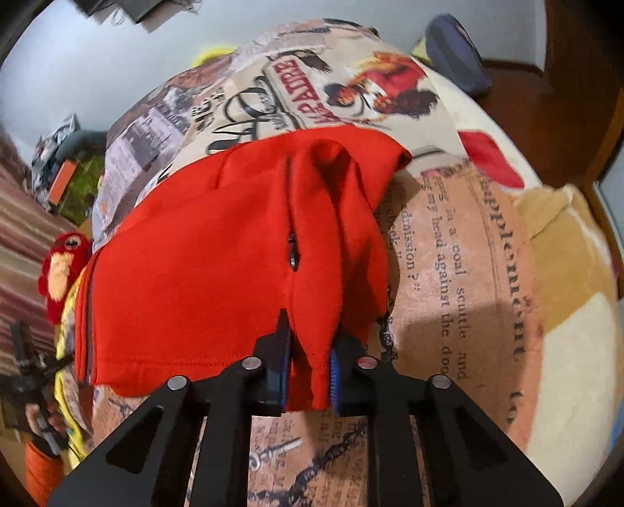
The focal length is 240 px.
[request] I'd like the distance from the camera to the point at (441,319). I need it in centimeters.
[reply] 13.0 cm
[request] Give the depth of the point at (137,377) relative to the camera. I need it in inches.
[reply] 4.8 in
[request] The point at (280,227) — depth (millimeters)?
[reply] 123 mm
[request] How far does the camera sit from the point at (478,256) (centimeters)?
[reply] 12.7 cm
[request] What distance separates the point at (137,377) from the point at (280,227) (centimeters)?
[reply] 14.5 cm
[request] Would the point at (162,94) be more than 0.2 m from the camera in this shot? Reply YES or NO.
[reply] YES
